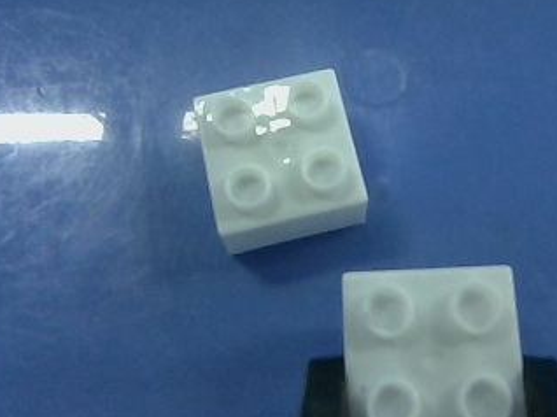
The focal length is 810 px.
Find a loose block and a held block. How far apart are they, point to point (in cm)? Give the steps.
Loose block: pixel (281, 156), depth ≈ 17.6 cm
Held block: pixel (435, 361), depth ≈ 14.7 cm
Offset in the image plane ≈ 4.7 cm
Depth offset = 17.6 - 14.7 = 2.9 cm
Total distance = √(offset in the image plane² + depth offset²) = √(4.7² + 2.9²) = 5.5 cm
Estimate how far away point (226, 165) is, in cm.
17.4
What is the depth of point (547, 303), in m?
0.186
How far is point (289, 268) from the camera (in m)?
0.186
